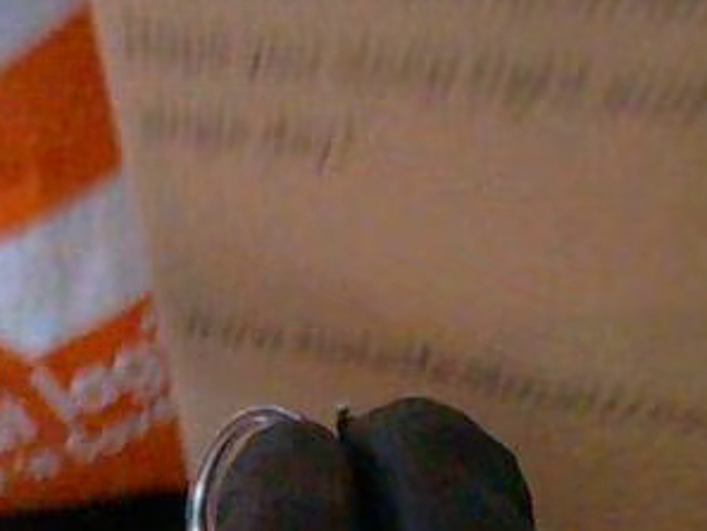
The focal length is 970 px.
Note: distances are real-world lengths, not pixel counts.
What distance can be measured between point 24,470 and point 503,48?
195 mm

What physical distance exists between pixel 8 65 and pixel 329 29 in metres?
0.087

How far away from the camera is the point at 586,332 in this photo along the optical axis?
16.6 cm

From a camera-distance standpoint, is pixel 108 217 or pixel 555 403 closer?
pixel 555 403

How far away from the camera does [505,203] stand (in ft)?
0.506

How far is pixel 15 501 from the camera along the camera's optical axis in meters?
0.278

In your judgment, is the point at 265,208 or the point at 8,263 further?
the point at 8,263

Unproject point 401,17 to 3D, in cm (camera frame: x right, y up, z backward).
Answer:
(0.6, 3.4, -13.9)

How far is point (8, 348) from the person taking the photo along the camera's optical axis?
238mm

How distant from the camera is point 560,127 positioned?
14.3cm

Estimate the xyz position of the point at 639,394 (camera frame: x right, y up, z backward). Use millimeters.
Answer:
(50, -23, -172)

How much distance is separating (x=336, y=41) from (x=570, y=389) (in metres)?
0.075

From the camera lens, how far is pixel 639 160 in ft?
0.470

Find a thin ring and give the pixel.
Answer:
[220, 441]

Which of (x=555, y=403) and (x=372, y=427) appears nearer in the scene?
(x=372, y=427)

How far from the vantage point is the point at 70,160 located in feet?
0.696

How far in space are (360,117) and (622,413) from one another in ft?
0.238

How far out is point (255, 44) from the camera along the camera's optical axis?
14.9 centimetres
